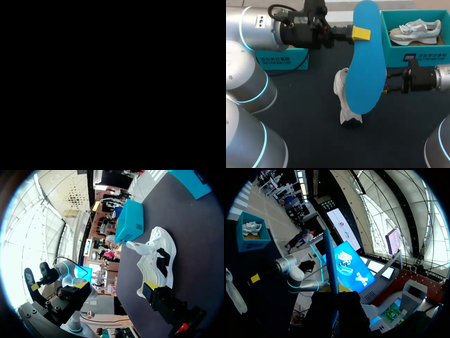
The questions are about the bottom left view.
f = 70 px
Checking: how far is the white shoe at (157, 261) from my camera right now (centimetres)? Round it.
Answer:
20
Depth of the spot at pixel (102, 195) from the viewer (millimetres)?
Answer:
5026
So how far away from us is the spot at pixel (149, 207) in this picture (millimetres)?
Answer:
395
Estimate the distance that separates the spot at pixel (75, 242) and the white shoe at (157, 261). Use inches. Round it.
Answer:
250
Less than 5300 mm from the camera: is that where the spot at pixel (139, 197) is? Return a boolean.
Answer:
True
